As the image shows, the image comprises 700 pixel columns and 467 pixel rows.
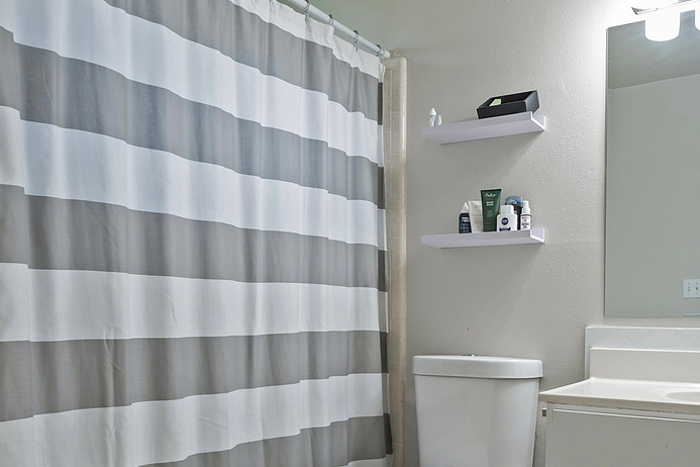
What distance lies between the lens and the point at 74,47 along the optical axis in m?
1.53

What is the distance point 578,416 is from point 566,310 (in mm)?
605

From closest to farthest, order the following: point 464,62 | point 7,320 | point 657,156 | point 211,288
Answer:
point 7,320
point 211,288
point 657,156
point 464,62

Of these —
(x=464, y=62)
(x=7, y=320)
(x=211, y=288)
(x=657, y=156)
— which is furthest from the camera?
(x=464, y=62)

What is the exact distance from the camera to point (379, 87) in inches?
103

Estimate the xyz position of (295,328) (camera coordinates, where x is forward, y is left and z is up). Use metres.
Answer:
(2.05, 0.16, -0.29)

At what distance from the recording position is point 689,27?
2.10m

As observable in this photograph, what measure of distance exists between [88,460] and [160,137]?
0.76 metres

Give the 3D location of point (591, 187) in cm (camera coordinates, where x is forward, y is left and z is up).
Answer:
(221, -79, 15)

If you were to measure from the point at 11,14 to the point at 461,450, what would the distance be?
5.61 ft

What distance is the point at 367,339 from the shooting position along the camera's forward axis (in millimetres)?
2377

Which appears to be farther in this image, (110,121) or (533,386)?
(533,386)

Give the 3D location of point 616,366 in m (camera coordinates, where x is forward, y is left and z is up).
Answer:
(2.07, -0.83, -0.41)

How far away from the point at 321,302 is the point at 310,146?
19.6 inches

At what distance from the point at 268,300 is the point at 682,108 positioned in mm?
1394

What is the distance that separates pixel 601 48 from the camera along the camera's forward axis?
87.9 inches

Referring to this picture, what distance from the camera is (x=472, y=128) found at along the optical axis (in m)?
2.34

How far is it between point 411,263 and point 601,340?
2.47 ft

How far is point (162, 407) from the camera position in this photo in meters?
1.64

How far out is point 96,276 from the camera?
152 centimetres

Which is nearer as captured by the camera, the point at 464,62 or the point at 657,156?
the point at 657,156

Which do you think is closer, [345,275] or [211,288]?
[211,288]

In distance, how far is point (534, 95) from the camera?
226 centimetres
